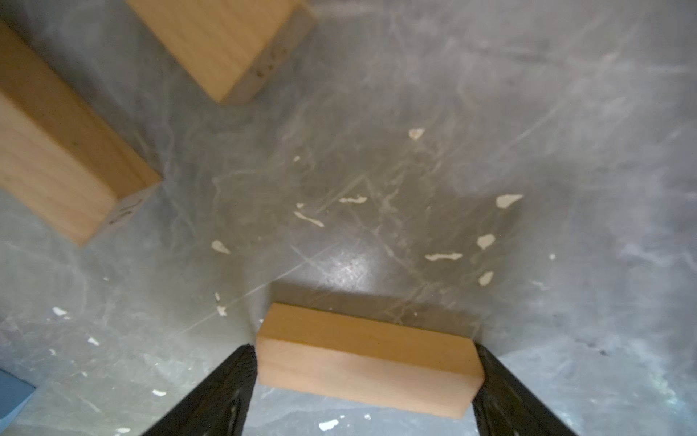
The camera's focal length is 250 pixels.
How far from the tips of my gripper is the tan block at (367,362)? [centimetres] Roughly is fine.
It measures 2 cm.
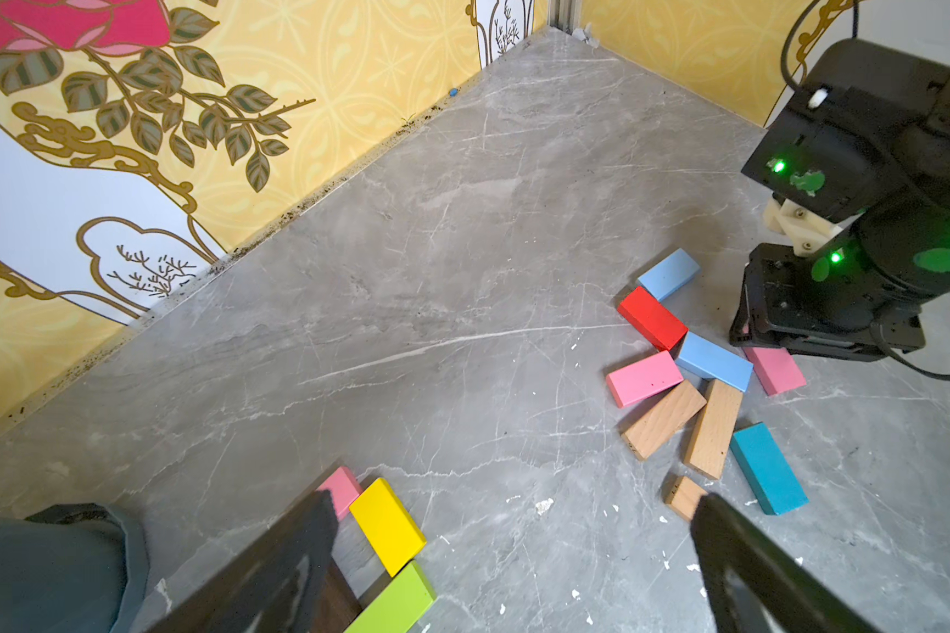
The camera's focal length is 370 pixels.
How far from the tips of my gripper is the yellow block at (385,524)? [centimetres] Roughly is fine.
It measures 24 cm.
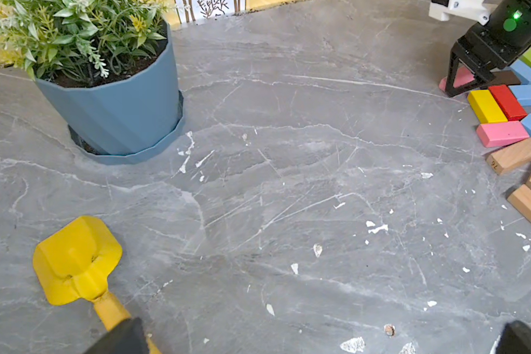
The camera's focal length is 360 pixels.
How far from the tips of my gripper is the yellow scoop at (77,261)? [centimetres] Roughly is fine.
It measures 32 cm.
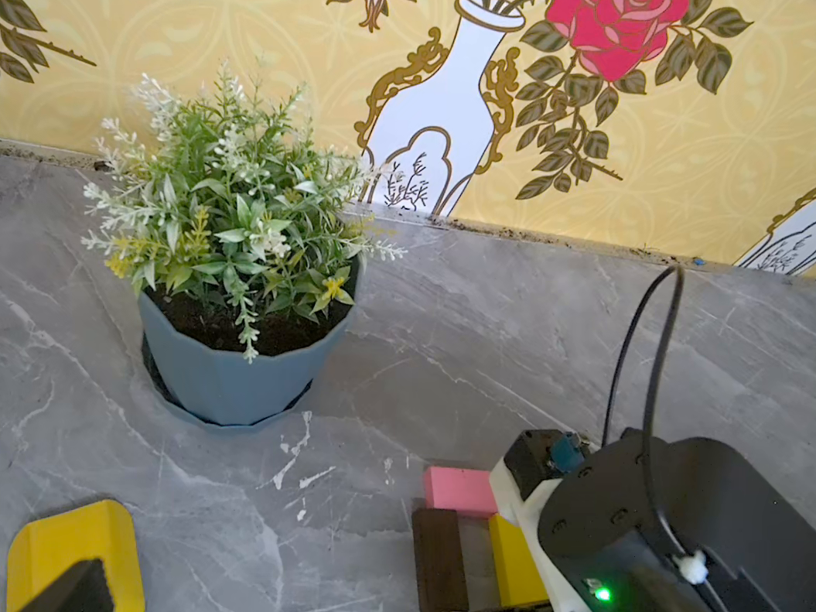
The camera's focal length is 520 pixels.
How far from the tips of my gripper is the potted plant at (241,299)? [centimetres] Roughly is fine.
It measures 17 cm.
